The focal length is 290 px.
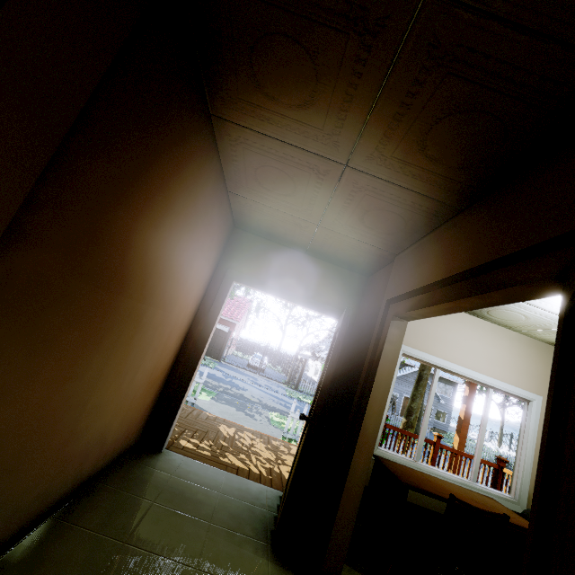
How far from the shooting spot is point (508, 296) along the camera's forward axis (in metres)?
1.45

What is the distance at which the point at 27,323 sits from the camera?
3.72 ft

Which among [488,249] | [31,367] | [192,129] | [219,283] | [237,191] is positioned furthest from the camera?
[219,283]

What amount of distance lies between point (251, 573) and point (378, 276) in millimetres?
2884

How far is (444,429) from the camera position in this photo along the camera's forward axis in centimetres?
3347

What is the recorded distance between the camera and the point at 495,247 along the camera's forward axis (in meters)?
1.51

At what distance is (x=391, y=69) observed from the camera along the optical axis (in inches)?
52.2

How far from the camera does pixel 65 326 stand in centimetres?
135

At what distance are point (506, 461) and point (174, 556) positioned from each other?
6.15m

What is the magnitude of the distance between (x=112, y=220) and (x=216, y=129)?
1.14 m

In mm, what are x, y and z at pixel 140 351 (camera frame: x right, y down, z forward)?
(-1177, 515, 2303)

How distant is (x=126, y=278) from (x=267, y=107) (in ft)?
4.39

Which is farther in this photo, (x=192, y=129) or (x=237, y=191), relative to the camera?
(x=237, y=191)

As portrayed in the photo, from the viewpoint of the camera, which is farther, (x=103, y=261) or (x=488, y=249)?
(x=488, y=249)

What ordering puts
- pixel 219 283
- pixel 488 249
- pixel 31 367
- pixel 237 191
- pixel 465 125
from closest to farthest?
pixel 31 367 → pixel 465 125 → pixel 488 249 → pixel 237 191 → pixel 219 283

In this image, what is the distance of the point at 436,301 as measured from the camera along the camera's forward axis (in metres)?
1.94

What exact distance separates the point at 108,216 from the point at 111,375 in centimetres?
118

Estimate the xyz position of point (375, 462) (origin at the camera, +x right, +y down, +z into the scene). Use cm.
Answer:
(94, 188, 309)

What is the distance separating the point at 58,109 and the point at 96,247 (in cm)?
63

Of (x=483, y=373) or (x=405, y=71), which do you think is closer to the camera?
(x=405, y=71)

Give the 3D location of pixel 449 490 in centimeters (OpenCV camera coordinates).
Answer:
(159, 199, 283)

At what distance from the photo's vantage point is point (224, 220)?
323cm

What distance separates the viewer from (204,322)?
3541mm
